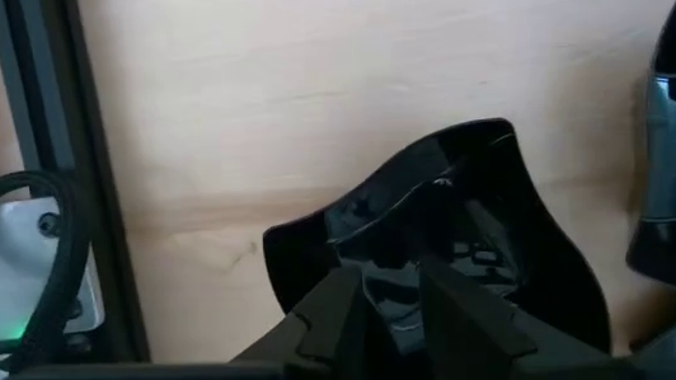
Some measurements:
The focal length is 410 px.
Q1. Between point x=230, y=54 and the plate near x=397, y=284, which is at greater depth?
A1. point x=230, y=54

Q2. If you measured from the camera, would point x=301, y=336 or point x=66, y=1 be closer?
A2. point x=301, y=336

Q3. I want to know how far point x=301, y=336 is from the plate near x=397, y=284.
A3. 7.0 cm

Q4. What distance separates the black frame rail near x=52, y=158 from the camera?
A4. 14.9 cm

